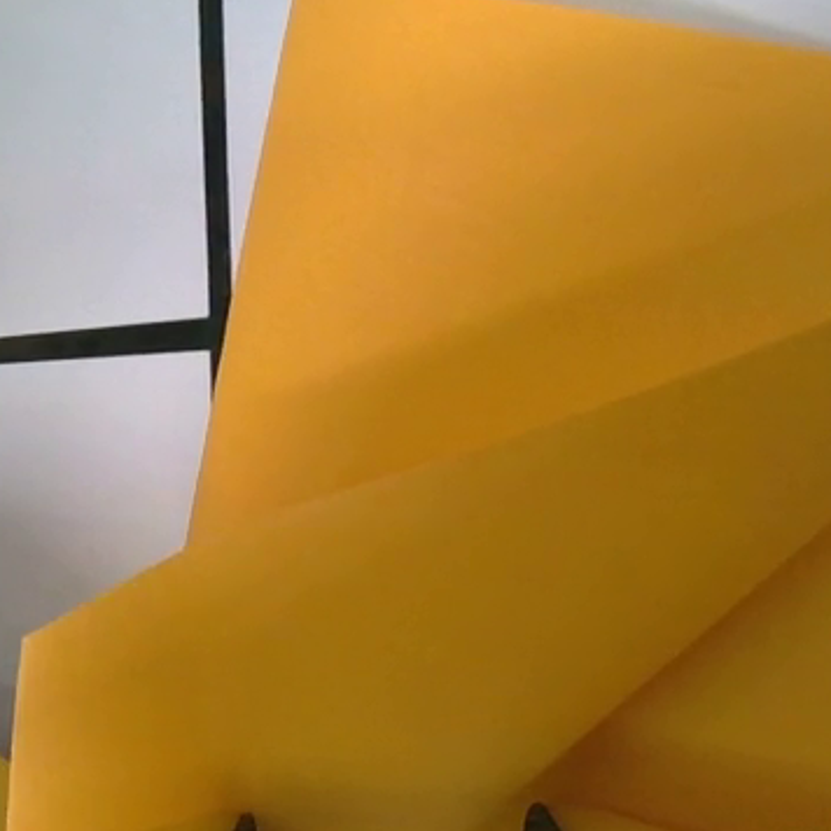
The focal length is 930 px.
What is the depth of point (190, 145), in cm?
11.1
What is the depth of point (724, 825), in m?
0.081
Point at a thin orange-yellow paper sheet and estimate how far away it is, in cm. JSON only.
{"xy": [647, 393], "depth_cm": 7.4}
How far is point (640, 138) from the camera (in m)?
0.077
